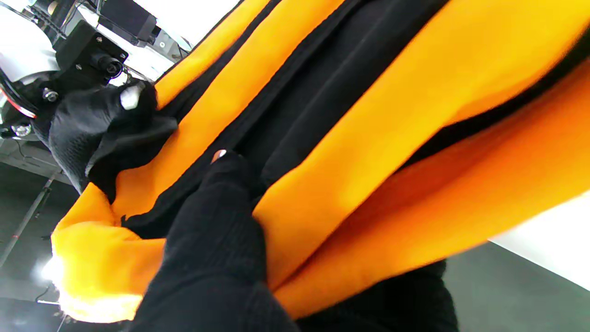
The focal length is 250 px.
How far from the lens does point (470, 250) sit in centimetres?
49.5

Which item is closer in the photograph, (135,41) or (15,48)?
(15,48)

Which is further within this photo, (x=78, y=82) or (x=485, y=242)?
(x=485, y=242)

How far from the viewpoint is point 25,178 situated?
3075 millimetres

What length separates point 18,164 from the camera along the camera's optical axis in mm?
3078

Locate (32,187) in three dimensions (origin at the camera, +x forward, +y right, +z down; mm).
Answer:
(3078, -3196, 135)

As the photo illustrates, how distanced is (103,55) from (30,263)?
3728 mm

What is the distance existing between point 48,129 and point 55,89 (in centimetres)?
3.2

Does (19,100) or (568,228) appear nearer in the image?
(19,100)

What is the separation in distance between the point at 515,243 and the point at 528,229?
3.4 cm

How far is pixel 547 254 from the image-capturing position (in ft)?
1.392

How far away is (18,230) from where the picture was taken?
2.747m

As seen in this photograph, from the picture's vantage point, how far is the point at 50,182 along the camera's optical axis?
10.609 feet

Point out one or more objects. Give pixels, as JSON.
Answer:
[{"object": "backpack", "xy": [368, 138]}]

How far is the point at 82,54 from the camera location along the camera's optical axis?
19.6 centimetres

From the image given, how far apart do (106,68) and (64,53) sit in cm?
2.8

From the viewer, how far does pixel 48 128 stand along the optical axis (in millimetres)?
197

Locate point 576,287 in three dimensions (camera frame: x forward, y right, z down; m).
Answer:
(0.392, 0.460, 0.177)
